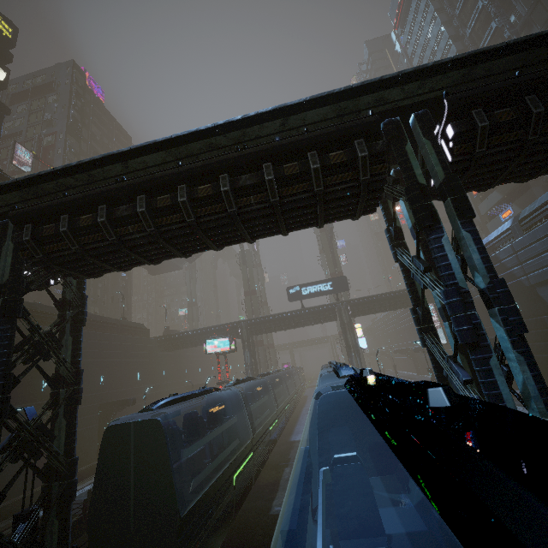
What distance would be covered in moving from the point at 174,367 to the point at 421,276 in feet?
138

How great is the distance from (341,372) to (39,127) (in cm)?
6080

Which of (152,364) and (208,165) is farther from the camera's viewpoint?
(152,364)

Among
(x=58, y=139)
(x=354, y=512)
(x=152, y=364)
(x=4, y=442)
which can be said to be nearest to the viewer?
(x=354, y=512)

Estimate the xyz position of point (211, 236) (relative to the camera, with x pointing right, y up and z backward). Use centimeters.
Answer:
(-219, 129, -952)

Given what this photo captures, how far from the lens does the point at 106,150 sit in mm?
55125

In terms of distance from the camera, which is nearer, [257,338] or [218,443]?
[218,443]

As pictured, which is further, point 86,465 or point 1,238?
point 86,465

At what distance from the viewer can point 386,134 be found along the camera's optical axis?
8.23 m

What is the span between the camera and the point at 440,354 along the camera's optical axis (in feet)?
26.0

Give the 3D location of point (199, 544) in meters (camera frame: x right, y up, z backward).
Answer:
(-2.25, -8.10, -8.22)

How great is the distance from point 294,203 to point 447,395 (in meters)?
7.46

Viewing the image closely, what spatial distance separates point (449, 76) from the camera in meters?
7.32

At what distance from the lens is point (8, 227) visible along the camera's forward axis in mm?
9695

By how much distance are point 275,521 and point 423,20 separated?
2585 inches

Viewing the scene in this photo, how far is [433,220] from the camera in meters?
7.18

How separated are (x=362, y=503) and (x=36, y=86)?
71532 millimetres

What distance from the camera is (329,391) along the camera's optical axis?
22.8ft

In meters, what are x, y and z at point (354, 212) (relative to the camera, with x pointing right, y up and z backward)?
(2.87, 2.17, -9.70)

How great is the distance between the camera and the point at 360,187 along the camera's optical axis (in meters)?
8.20

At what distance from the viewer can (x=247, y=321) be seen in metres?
38.0

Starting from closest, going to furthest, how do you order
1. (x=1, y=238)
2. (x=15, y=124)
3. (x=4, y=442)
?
(x=4, y=442)
(x=1, y=238)
(x=15, y=124)

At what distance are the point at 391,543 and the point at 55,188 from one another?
470 inches
